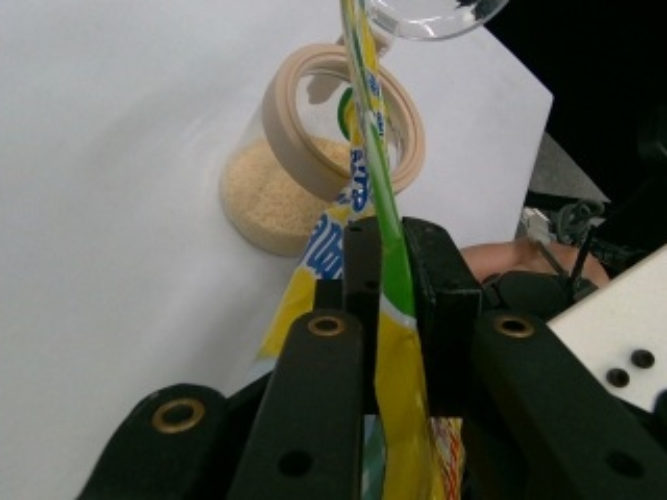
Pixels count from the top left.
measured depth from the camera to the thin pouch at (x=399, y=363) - 8.0 cm
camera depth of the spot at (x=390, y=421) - 7.6 cm
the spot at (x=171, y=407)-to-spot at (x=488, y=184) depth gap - 31.9 cm
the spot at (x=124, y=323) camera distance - 22.1 cm
